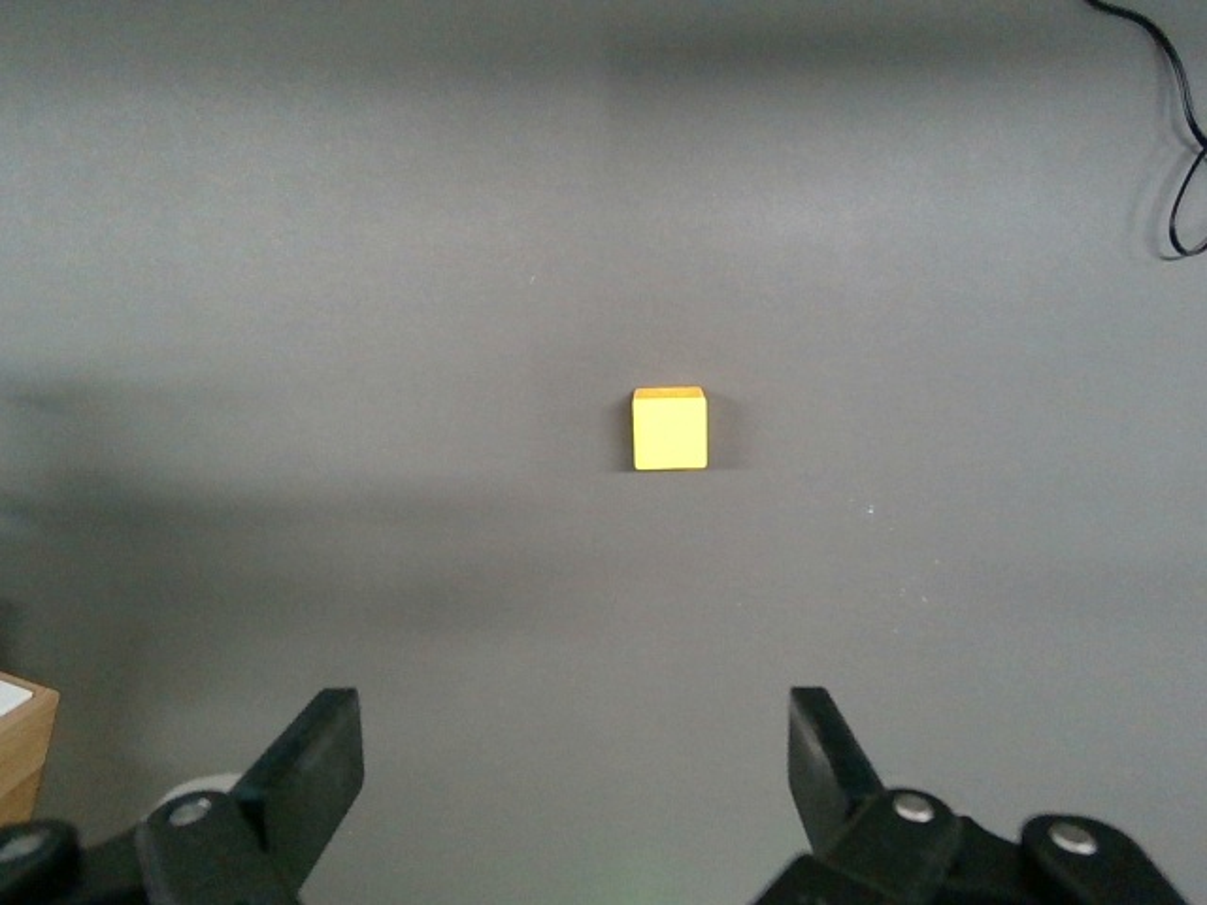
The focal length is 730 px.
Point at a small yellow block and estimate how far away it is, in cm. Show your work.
Pixel: (668, 413)
Edges: (635, 429), (706, 427)
Span in the image = sqrt((706 - 635)^2 + (429 - 427)^2) = 71 px
Physical span: about 4.9 cm
Depth = focal length * physical span / span in the image = 730 * 4.9 / 71 = 50.4 cm
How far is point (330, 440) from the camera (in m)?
0.57
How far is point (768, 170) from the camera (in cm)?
51.0
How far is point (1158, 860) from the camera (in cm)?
61.6
